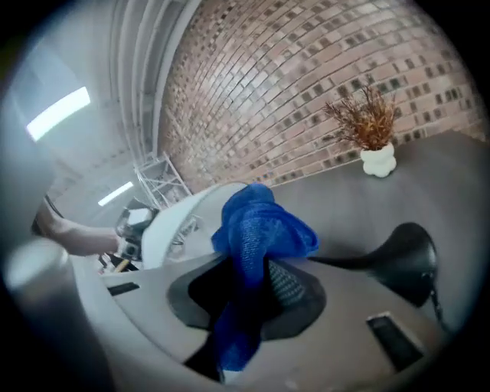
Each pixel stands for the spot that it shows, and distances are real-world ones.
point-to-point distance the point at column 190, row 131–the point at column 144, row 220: 1311 millimeters.
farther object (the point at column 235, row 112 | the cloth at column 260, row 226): The point at column 235, row 112.
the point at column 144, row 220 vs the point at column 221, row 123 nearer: The point at column 144, row 220.
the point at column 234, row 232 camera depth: 101 millimeters.
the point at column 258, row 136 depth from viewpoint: 725 millimeters.
